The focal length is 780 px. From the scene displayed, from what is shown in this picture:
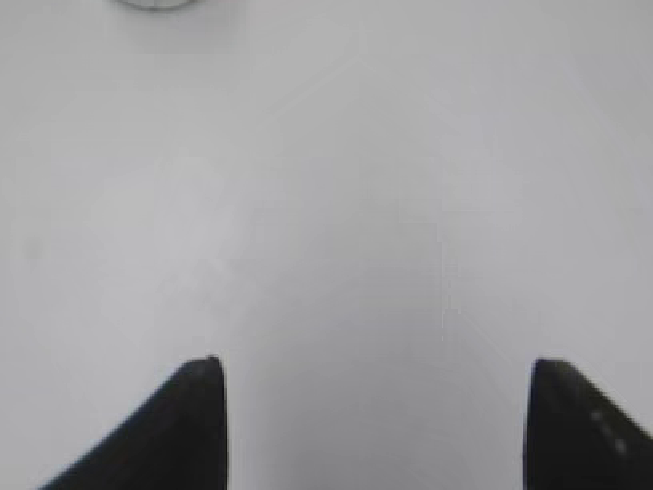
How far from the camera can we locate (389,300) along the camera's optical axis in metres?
0.324

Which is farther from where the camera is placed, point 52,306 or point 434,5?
point 434,5

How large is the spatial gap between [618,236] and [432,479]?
0.422ft

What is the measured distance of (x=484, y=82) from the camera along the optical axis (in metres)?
0.343

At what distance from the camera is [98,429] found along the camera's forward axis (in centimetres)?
30.9

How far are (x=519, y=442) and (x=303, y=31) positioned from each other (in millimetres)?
195

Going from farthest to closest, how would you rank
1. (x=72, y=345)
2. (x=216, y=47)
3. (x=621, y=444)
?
(x=216, y=47), (x=72, y=345), (x=621, y=444)

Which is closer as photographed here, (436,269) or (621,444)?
(621,444)

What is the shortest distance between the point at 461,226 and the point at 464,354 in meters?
0.053

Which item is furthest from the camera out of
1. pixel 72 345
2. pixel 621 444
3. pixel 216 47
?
pixel 216 47

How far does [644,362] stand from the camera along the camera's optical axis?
325 millimetres

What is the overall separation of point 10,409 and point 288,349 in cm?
10.7

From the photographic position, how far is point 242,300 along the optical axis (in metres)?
0.321

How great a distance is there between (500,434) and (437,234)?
0.276 feet

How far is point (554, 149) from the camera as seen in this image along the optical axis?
34.0 cm

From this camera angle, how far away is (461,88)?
0.342 meters

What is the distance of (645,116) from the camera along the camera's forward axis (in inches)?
13.58

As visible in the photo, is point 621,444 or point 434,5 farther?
point 434,5

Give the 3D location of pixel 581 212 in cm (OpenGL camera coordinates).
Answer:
(11.0, 1.4, -33.6)

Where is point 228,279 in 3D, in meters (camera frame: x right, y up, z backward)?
(-0.040, -0.014, -0.322)

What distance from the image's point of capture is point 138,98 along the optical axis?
33.3 centimetres

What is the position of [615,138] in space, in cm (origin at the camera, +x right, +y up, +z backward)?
(12.8, 4.7, -34.2)

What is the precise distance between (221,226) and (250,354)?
5.3cm
